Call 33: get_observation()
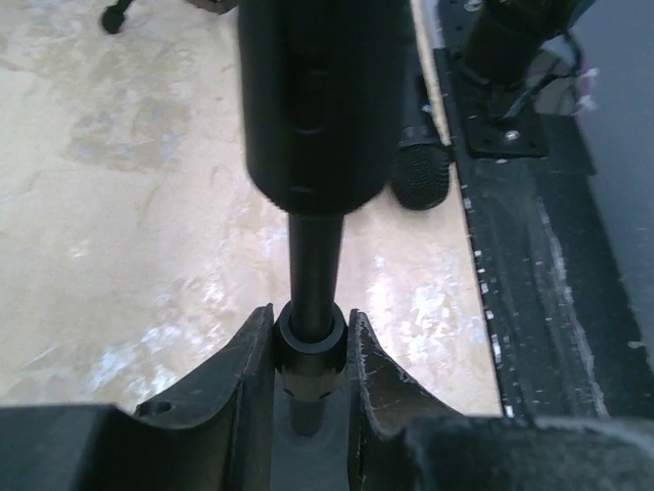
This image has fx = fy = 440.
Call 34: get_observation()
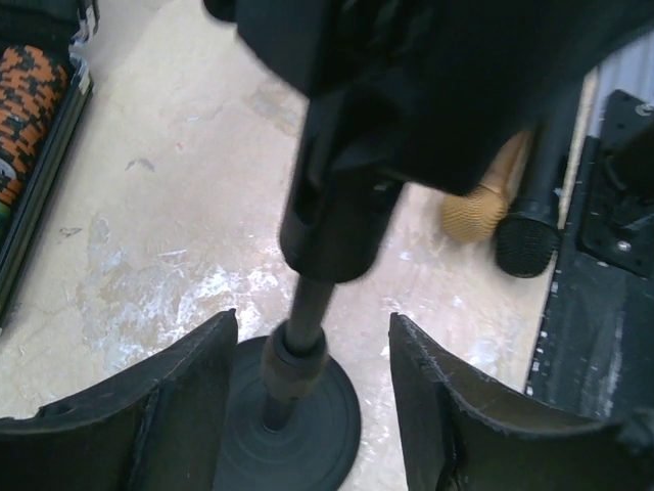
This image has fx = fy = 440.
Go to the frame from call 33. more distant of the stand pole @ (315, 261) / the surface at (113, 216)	The surface at (113, 216).
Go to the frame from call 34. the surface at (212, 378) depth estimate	11.5 centimetres.
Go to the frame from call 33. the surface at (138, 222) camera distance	30.1 centimetres.
